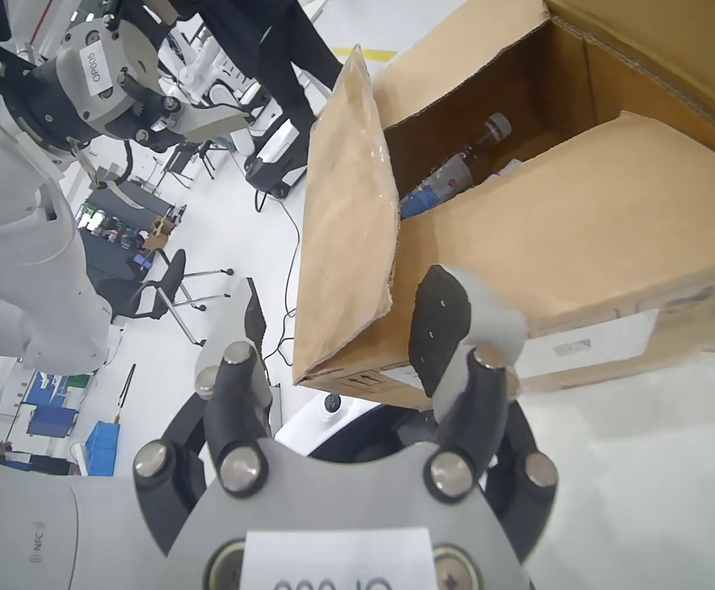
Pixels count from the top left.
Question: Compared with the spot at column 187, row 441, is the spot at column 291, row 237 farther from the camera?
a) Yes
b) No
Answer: a

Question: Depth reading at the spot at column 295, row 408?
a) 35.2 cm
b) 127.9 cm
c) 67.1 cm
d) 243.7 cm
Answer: b

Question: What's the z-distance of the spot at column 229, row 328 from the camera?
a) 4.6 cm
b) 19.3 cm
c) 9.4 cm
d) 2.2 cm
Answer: c

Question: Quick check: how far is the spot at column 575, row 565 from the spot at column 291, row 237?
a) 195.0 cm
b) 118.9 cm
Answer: a

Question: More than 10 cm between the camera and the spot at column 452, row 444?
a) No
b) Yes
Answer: a

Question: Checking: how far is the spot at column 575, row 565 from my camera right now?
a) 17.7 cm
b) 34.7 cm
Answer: a

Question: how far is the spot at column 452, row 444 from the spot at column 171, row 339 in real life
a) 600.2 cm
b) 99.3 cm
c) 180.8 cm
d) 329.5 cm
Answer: d

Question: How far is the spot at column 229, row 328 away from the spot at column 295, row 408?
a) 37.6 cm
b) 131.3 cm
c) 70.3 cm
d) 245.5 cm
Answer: b

